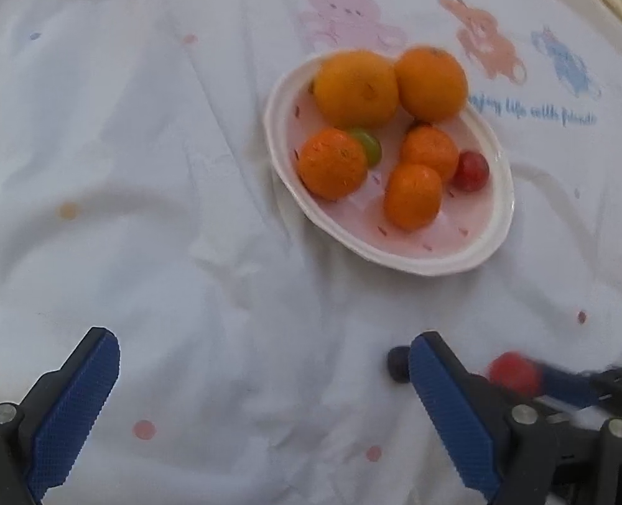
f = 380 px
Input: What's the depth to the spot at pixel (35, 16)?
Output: Approx. 21.1 cm.
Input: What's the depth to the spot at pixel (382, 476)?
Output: Approx. 18.8 cm.
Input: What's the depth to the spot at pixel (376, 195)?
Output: Approx. 26.4 cm.
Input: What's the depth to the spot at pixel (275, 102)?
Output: Approx. 24.2 cm.
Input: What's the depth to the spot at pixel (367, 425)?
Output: Approx. 20.2 cm.
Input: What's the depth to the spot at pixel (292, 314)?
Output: Approx. 20.7 cm.
